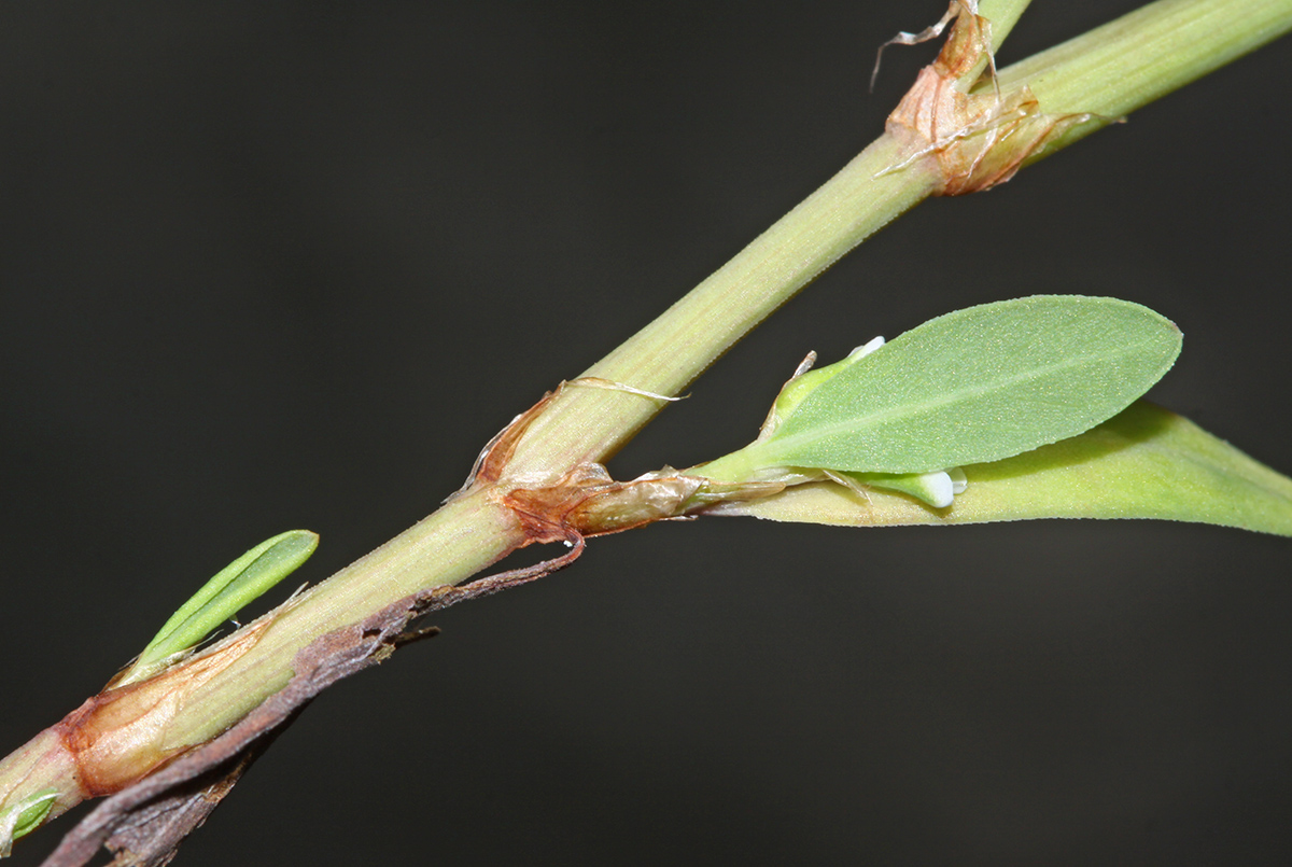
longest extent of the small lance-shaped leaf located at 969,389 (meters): 0.012
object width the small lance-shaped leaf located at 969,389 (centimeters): 0.4
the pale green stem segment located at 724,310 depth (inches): 1.5
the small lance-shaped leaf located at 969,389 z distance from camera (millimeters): 38
